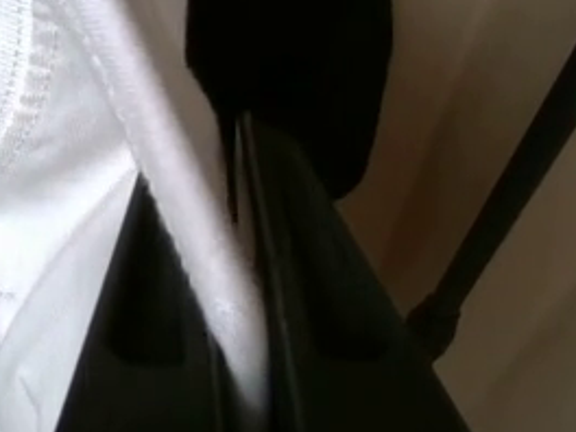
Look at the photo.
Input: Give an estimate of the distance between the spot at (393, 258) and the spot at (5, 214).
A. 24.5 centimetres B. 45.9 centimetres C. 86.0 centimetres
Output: C
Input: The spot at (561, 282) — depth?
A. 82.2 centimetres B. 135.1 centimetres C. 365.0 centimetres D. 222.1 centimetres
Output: A
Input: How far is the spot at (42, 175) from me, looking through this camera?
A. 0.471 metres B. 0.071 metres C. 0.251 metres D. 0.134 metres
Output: D
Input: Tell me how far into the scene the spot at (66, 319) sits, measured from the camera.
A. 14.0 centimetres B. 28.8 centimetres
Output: A
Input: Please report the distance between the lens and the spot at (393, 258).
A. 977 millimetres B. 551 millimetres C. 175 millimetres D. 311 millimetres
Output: A
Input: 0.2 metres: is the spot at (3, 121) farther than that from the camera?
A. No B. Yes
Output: A
